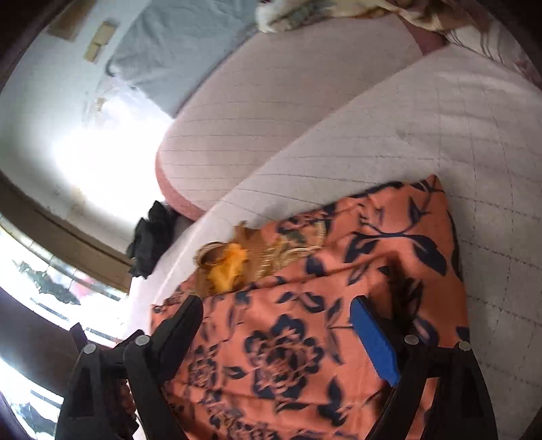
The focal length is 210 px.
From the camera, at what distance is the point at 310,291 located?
0.503 feet

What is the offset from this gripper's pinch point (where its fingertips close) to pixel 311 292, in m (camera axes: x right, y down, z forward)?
(0.026, 0.004, 0.024)

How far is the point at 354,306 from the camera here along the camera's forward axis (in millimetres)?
109

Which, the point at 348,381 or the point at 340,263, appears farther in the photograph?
the point at 340,263

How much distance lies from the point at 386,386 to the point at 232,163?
43.7 centimetres

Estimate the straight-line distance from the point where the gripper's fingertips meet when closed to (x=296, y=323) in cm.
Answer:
3.7

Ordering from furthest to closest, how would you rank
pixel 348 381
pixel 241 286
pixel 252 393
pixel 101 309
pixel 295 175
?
pixel 101 309 > pixel 295 175 > pixel 241 286 > pixel 252 393 > pixel 348 381

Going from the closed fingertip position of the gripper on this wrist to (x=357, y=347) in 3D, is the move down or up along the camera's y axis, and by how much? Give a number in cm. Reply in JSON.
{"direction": "down", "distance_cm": 3.0}

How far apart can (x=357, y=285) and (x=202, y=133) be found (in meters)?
0.412

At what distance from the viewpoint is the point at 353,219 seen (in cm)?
16.6

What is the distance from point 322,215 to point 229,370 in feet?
0.578

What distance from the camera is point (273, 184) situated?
1.029 feet

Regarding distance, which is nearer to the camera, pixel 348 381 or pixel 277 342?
pixel 348 381

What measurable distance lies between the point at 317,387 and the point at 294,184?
0.765ft

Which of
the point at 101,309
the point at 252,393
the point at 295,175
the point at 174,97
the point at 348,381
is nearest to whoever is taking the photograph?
the point at 348,381

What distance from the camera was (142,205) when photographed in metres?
0.900

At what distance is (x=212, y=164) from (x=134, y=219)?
86.1 cm

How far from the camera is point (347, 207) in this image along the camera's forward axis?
17.7cm

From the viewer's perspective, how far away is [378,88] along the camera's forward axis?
244 millimetres

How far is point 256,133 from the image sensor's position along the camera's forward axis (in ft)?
1.191

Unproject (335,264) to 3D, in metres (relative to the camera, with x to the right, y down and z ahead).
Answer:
(0.045, 0.019, 0.153)

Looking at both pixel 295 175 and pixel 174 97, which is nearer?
pixel 295 175

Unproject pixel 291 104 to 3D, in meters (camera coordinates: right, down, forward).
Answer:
(0.028, -0.239, 0.317)

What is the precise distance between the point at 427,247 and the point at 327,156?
0.188m

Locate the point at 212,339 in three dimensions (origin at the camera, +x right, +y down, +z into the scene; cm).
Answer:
(-7.1, 11.4, 21.0)

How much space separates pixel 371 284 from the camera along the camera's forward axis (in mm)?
121

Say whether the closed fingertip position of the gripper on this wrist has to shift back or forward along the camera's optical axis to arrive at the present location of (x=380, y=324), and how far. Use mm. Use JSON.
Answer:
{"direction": "back", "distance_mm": 46}
